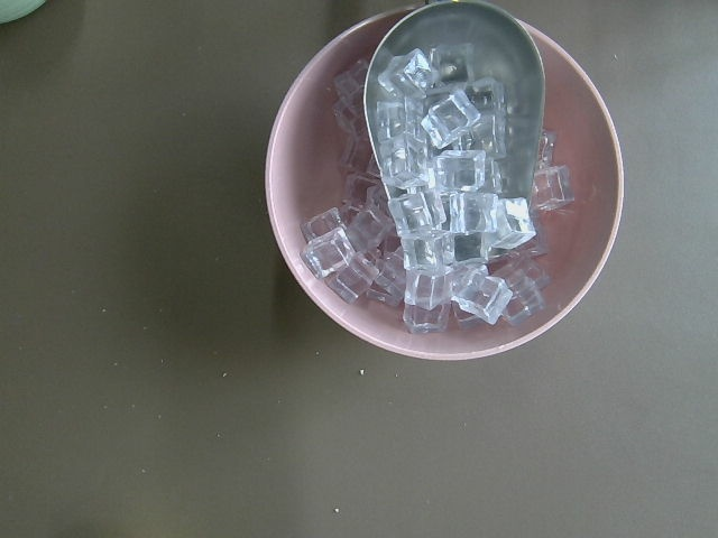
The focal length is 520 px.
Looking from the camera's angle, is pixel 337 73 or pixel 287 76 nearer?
pixel 337 73

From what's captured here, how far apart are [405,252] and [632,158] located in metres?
0.214

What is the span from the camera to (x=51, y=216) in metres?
0.372

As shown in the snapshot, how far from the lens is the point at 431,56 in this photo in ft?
0.949

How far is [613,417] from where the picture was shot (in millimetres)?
382

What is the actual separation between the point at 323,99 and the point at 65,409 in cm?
28.1

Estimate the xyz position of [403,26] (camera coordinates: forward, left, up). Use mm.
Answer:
(277, -23, 129)

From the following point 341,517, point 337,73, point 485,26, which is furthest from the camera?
point 341,517

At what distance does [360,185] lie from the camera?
0.352 meters

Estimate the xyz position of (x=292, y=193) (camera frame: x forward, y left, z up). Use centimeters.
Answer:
(31.5, 4.1, 4.5)

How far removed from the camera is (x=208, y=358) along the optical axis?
1.221 ft

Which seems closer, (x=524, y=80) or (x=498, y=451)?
(x=524, y=80)

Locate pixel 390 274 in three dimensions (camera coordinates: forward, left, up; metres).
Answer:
(0.327, -0.019, -0.004)

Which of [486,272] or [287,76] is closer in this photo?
[486,272]

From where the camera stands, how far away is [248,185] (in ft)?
1.242

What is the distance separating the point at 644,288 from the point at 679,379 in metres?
0.072

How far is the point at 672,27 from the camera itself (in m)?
0.396

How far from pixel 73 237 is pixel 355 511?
282mm

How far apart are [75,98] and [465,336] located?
32.3 centimetres

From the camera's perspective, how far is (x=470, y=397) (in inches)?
14.90

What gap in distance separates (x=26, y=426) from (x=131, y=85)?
10.05 inches

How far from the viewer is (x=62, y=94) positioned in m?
0.376

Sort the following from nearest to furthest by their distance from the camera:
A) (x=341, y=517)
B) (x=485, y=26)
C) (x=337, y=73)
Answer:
1. (x=485, y=26)
2. (x=337, y=73)
3. (x=341, y=517)
